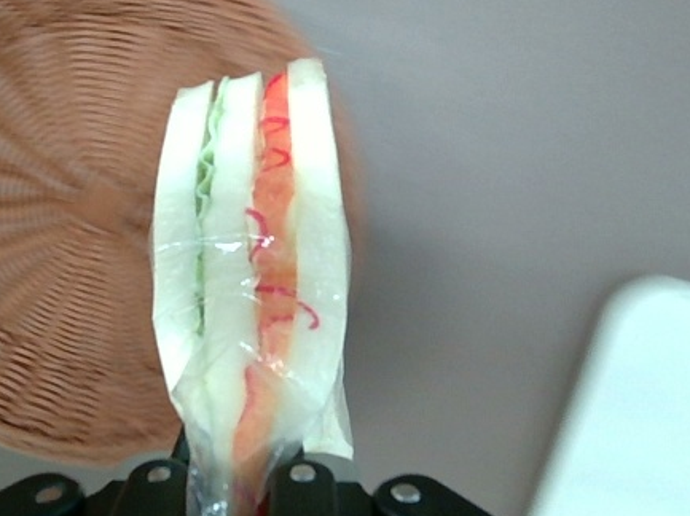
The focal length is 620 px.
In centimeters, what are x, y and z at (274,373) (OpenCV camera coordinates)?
(-1.5, 2.5, 13.3)

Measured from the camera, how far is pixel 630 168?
14.89 inches

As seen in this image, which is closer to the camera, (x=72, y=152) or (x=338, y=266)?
(x=338, y=266)

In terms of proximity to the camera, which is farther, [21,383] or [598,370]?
[598,370]

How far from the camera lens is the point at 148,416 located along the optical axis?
0.362m

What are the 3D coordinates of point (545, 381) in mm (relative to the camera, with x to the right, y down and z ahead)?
(126, 78, 406)

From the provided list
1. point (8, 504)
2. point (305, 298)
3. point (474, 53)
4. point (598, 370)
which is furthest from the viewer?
point (598, 370)

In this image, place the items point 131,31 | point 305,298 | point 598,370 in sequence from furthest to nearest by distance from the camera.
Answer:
point 598,370 → point 131,31 → point 305,298

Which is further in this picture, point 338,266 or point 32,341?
point 32,341

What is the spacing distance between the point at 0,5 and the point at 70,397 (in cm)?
23.0

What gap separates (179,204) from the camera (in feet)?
0.493

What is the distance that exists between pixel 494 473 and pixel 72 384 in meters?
0.277

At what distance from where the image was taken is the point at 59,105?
0.344 meters

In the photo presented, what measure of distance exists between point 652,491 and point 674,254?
15.7cm

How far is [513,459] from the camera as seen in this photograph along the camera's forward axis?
417 mm

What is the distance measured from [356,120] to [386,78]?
30mm

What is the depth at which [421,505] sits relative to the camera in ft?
0.356

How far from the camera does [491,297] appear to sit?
0.393 m

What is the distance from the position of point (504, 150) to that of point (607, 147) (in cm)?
6.1

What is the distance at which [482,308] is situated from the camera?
1.294ft

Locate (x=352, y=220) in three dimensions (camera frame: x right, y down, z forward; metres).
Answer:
(0.004, -0.022, 0.354)

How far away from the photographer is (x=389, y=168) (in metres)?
0.373

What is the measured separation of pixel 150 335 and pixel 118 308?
0.026m
